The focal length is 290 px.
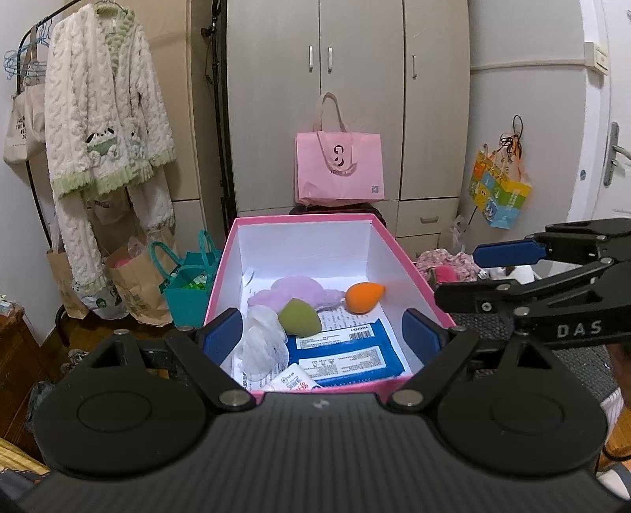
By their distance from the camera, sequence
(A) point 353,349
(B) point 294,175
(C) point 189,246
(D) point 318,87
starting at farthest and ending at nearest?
(C) point 189,246 → (B) point 294,175 → (D) point 318,87 → (A) point 353,349

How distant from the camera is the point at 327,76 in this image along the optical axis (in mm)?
980

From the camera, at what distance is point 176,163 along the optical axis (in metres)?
1.12

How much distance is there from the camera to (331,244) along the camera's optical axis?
44.1cm

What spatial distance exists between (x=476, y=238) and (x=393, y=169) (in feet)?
1.66

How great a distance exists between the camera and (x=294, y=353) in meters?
0.31

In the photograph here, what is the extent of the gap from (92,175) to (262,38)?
29.38 inches

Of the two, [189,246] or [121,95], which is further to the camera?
[189,246]

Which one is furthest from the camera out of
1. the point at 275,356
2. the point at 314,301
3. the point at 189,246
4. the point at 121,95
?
the point at 189,246

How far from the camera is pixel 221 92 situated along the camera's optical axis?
99.9 centimetres

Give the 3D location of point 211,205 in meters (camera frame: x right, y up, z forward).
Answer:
(-0.497, 0.179, 1.303)

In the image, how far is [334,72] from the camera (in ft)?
3.20

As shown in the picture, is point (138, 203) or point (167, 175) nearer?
point (138, 203)

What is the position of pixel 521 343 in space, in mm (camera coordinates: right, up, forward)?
(66, -33, 75)

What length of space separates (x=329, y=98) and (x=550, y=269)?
1.01m

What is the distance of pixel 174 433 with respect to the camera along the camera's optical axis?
0.147 ft

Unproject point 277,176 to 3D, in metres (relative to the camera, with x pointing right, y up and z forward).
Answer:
(-0.160, 0.260, 1.120)

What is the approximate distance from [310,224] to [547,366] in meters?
0.37

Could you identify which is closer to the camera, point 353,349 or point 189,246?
point 353,349

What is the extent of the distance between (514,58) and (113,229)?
1.88 m

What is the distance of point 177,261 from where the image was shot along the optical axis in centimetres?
109.2

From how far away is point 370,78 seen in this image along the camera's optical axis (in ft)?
3.30

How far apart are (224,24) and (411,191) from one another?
3.473 ft
